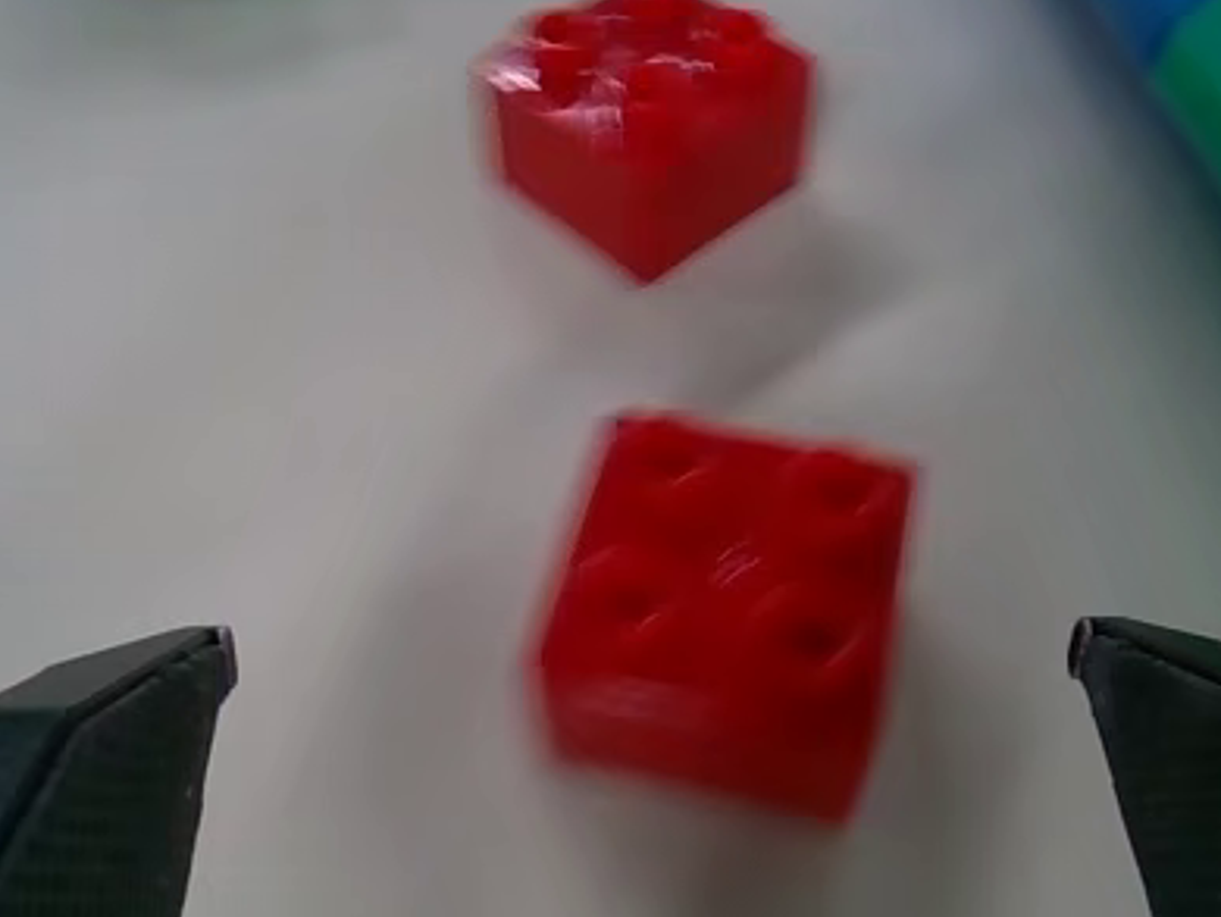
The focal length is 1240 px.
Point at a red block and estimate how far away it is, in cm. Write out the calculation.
Position in the image: (649, 111)
Endpoints: (524, 195), (772, 30)
Size in pixels = √((772 - 524)² + (195 - 30)²) = 298 px
Real size ≈ 3.9 cm
Depth = focal length × real size / size in pixels = 1240 × 3.9 / 298 = 16.2 cm
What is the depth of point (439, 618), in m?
0.137
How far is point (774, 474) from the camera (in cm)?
12.2
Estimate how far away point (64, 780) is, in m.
0.071
